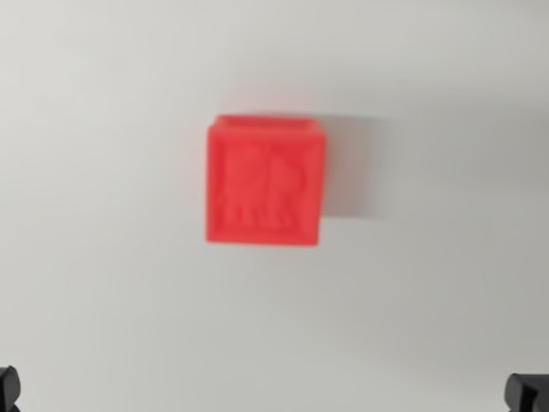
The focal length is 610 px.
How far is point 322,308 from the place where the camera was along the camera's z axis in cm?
34.9

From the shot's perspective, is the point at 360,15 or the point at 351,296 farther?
the point at 351,296

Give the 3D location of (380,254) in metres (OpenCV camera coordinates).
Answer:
(0.059, 0.027, 0.341)

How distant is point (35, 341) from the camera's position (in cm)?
35.5

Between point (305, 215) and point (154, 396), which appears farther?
point (154, 396)

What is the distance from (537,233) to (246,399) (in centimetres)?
19.3

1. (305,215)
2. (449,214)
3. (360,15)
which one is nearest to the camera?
(305,215)

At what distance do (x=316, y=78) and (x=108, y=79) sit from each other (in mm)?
107

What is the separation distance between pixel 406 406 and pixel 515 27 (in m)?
0.22

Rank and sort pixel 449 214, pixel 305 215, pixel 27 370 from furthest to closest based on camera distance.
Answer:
pixel 27 370
pixel 449 214
pixel 305 215

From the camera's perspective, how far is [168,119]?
322 mm

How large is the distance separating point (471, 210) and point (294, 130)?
0.12 meters

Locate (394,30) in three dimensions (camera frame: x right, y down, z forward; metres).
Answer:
(0.061, -0.088, 0.311)

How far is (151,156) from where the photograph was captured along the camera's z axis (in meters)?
0.33

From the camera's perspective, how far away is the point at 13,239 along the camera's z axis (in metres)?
0.34

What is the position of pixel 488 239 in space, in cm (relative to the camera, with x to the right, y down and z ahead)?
(11.9, 1.9, 33.9)

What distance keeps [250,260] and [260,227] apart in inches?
2.43

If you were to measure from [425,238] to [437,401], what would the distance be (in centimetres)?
10.5

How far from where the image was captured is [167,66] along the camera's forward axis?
315 mm

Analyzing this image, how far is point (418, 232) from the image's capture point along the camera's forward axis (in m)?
0.34

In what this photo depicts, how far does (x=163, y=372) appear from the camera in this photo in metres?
0.36

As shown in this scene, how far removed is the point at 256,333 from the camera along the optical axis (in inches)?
13.90

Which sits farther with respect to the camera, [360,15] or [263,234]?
[360,15]
